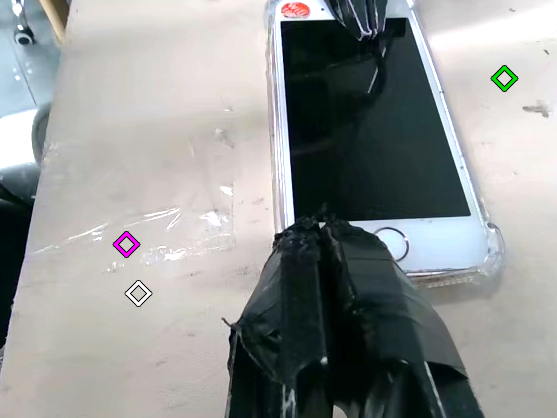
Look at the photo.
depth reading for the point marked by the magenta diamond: 12.1 centimeters
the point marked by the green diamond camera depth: 13.2 centimeters
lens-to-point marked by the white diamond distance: 11.4 centimeters
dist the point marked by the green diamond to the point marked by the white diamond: 13.7 centimeters
